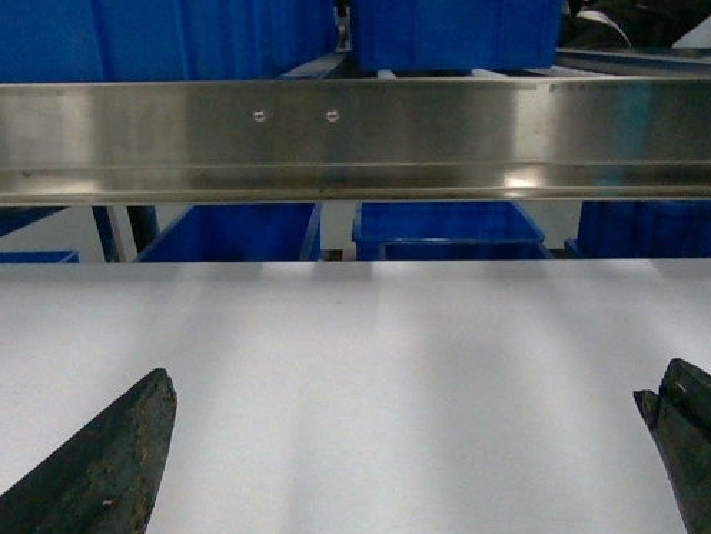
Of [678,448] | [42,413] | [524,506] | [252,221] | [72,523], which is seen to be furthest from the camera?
[252,221]

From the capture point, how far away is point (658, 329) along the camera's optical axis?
1.533 ft

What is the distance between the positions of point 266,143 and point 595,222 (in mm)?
752

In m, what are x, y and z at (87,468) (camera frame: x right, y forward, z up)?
(-0.034, 0.075, -0.026)

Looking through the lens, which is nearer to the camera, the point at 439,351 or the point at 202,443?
the point at 202,443

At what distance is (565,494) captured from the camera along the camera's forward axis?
0.334 meters

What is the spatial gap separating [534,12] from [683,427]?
0.923 metres

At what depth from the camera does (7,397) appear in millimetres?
419

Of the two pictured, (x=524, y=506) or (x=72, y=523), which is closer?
(x=72, y=523)

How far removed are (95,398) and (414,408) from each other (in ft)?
0.734

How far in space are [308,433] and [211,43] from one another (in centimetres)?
30.2

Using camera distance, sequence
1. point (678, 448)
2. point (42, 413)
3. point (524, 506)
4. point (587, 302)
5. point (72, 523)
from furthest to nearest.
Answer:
1. point (587, 302)
2. point (42, 413)
3. point (524, 506)
4. point (678, 448)
5. point (72, 523)

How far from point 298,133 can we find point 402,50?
526 mm

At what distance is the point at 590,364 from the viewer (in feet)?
1.422

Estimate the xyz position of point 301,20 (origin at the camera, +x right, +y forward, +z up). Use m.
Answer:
(-0.079, 0.843, 0.359)

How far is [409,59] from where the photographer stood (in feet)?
3.015

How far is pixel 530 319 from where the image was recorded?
0.481m

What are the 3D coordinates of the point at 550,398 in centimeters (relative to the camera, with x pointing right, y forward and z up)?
(13.5, 40.2, -9.2)

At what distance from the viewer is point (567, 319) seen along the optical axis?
481 mm

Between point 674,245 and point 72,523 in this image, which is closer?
point 72,523

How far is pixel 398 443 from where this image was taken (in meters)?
0.371

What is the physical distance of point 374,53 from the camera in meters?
0.916

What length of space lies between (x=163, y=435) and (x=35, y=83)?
0.426m
